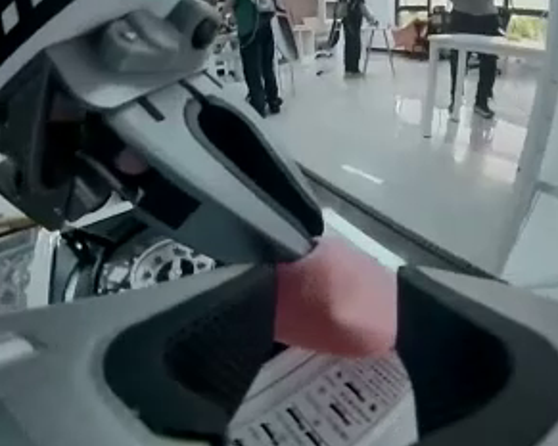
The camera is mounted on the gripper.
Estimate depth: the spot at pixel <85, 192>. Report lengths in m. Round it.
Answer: 0.15 m
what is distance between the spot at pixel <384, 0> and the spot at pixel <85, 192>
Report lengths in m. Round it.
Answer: 5.68 m
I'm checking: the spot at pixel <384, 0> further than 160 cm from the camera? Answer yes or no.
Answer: yes
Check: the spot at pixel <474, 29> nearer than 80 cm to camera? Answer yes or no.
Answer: no
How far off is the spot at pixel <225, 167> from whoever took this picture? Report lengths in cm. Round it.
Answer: 13 cm
